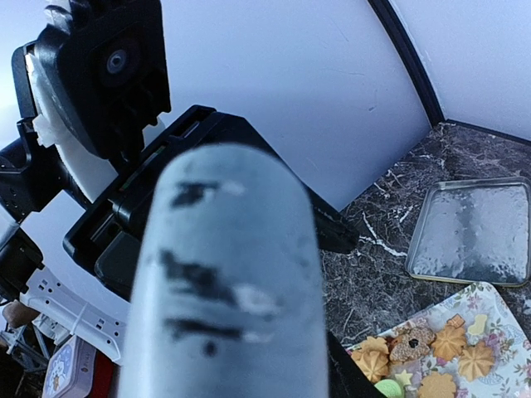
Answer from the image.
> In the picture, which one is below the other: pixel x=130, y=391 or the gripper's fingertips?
Pixel x=130, y=391
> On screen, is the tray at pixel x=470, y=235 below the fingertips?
No
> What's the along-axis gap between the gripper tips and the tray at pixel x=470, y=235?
Approx. 0.208 m
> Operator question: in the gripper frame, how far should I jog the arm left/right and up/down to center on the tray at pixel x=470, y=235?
Right: 0.300 m; down: 0.098 m
